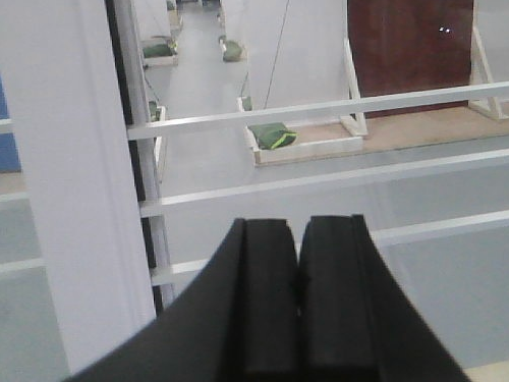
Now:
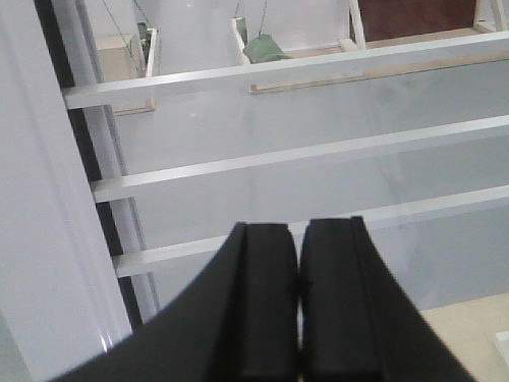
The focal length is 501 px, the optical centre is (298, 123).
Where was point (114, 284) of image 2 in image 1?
[149, 290]
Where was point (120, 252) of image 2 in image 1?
[154, 265]
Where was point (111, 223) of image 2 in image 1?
[152, 235]
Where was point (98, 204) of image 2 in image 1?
[142, 218]
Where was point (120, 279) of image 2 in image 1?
[153, 287]
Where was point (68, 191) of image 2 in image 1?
[122, 204]
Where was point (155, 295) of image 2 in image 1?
hidden
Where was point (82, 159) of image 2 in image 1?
[135, 178]
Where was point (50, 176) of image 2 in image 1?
[109, 192]
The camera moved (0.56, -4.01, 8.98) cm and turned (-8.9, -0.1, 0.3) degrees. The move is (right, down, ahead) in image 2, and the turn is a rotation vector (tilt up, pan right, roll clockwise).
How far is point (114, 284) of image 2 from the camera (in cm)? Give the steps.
Match in image 1: (149, 290)
Lens distortion: small
With the camera's turn undone = (149, 290) rotated by (8.9, 0.1, -0.3) degrees = (156, 208)
Parallax in y = 208 - 284 = -76 px
Pixels from centre = 208 - 123 = 85 px
Depth = (focal length * move down - pixels from centre * move ahead) / parallax = (501 * (-4.01) - 85 * 8.98) / (-76) = (-2009.01 - 763.3) / (-76) = -2772.31 / (-76) = 36.5 cm
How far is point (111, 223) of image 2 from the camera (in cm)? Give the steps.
Match in image 1: (152, 235)
Lens distortion: small
With the camera's turn undone = (152, 235) rotated by (8.9, 0.1, -0.3) degrees = (157, 156)
Parallax in y = 156 - 223 = -67 px
Pixels from centre = 156 - 123 = 33 px
Depth = (focal length * move down - pixels from centre * move ahead) / parallax = (501 * (-4.01) - 33 * 8.98) / (-67) = (-2009.01 - 296.34) / (-67) = -2305.35 / (-67) = 34.4 cm
